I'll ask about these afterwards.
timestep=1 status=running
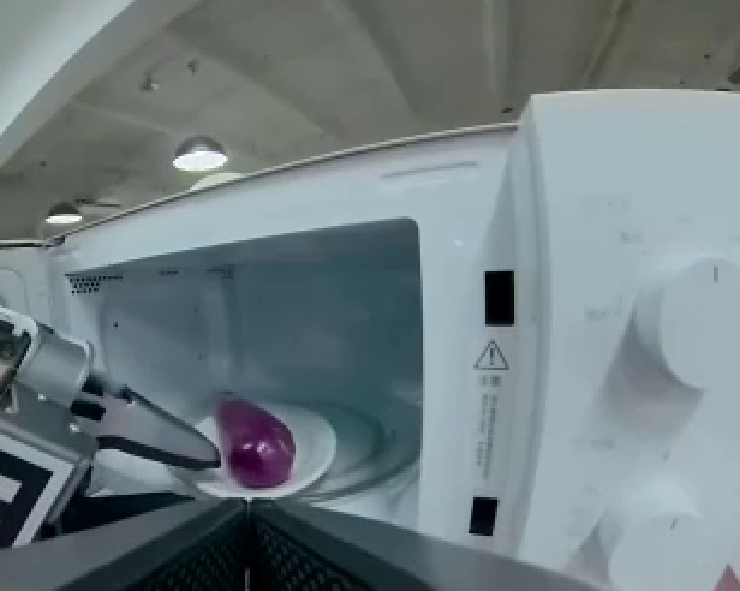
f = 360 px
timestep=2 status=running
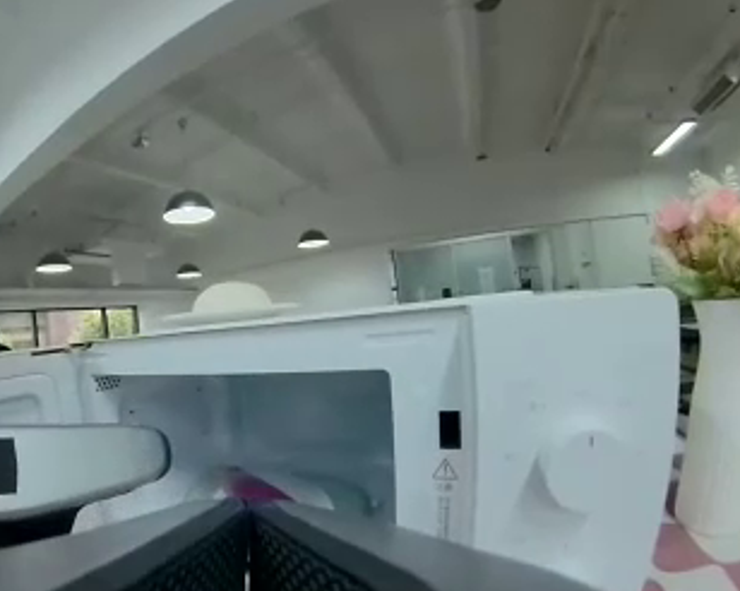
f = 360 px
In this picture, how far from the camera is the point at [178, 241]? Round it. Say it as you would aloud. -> five hundred three centimetres
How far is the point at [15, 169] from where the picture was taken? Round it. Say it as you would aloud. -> one hundred forty-six centimetres
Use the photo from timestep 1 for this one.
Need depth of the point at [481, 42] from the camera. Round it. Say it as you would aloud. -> three hundred forty-six centimetres
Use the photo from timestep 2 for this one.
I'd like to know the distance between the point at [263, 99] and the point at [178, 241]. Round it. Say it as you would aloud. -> two hundred seventy-eight centimetres
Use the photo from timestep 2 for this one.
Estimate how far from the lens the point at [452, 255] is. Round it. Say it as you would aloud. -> five hundred forty-four centimetres
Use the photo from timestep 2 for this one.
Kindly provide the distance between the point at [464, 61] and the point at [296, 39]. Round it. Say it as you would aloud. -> one hundred sixty centimetres
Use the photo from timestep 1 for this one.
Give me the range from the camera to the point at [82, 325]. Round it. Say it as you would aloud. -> twenty-five centimetres
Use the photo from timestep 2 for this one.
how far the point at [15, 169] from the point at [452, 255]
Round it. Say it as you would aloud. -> five hundred fourteen centimetres
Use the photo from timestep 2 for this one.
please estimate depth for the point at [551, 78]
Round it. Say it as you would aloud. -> three hundred fifty-seven centimetres
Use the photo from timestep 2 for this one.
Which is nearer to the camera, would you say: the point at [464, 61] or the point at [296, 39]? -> the point at [296, 39]
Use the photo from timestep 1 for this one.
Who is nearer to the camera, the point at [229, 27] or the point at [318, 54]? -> the point at [229, 27]
